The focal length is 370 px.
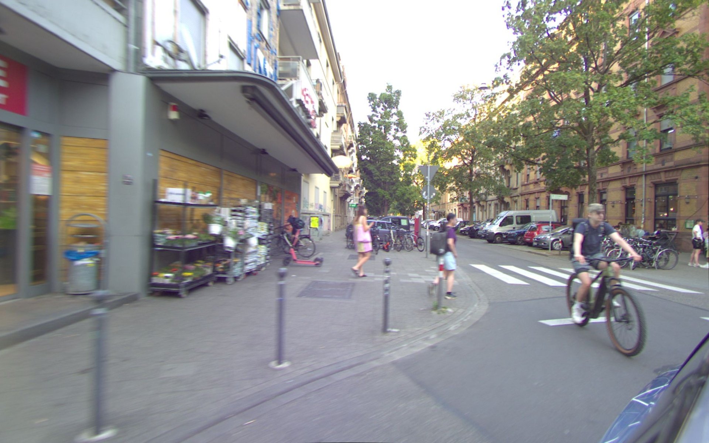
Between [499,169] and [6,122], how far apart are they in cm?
4199

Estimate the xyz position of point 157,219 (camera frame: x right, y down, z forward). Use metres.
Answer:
(-3.28, 0.03, 6.24)

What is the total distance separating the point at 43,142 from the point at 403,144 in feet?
87.7

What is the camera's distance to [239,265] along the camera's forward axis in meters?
7.62

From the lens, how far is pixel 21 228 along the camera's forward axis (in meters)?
5.09

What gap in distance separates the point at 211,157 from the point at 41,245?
3.48 meters

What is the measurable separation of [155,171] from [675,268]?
16.1 m

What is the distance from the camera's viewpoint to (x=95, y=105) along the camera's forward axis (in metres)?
5.75

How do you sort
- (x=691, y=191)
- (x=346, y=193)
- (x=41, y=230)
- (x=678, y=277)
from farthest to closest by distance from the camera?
(x=346, y=193) → (x=691, y=191) → (x=678, y=277) → (x=41, y=230)

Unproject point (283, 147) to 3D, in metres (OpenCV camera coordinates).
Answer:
(-2.14, -2.19, 11.87)

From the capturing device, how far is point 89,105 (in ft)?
18.7

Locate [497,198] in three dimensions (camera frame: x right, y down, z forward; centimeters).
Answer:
(1951, -237, 4841)

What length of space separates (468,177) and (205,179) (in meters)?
34.1

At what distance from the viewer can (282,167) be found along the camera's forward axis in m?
14.8

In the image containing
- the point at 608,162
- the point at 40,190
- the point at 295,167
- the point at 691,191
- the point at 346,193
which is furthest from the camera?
the point at 346,193

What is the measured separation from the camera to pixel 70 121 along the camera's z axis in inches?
221

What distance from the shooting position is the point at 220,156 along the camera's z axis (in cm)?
883

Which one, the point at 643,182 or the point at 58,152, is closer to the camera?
the point at 58,152

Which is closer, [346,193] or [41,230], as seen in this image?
[41,230]

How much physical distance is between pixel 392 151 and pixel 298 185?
12.6 meters

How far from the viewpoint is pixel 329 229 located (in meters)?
30.8

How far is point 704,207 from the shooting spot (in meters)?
18.0

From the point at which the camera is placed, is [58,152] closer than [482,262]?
Yes
